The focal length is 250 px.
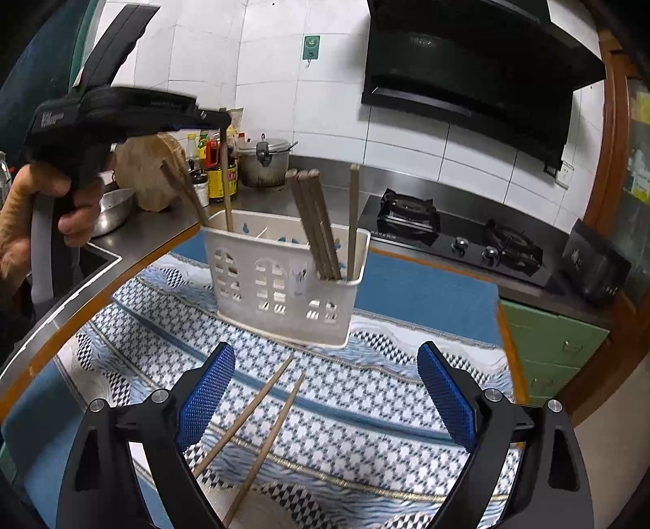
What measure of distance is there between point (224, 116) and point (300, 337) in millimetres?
273

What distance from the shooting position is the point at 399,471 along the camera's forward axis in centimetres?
19.0

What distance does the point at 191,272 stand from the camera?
16.75 inches

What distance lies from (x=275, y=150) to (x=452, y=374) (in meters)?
0.955

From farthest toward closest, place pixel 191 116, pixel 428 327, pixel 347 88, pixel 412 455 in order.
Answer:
pixel 347 88, pixel 428 327, pixel 412 455, pixel 191 116

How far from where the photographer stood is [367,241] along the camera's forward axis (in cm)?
27.5

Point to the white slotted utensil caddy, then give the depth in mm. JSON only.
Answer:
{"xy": [284, 285], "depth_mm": 274}

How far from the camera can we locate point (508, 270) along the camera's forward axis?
60.9cm

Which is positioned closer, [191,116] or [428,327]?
[191,116]

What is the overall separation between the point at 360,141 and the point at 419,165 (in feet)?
0.868

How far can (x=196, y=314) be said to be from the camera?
0.339 m

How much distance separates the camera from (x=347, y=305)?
281 millimetres

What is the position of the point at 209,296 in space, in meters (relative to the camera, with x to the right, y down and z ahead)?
(-0.185, 0.032, 0.374)

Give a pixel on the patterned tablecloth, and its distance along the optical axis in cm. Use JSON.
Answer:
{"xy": [386, 390], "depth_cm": 26.9}

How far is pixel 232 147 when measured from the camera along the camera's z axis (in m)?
0.741

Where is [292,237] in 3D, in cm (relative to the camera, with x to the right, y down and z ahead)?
(-3.9, -4.9, 30.8)

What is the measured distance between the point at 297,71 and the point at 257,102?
0.801ft

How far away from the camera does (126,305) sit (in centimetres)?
32.8

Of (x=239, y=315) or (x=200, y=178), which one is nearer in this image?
(x=239, y=315)
